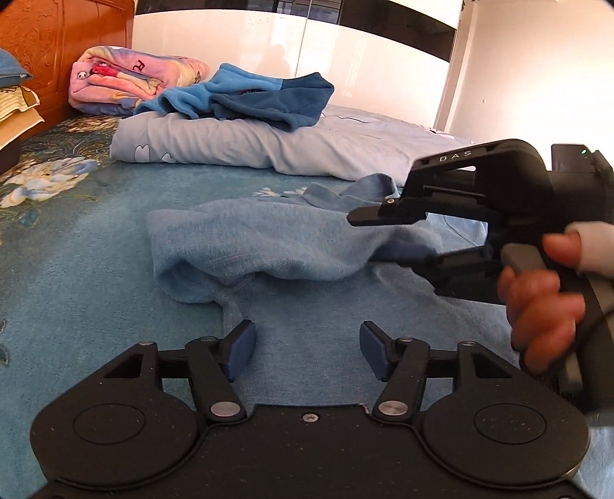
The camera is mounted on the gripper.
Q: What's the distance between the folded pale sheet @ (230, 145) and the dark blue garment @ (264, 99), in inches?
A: 4.3
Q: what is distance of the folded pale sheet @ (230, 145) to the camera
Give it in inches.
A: 14.6
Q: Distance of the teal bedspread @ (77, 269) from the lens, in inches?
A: 6.7
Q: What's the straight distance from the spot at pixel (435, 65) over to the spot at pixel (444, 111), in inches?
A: 72.2
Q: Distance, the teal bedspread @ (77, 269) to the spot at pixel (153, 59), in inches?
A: 35.0
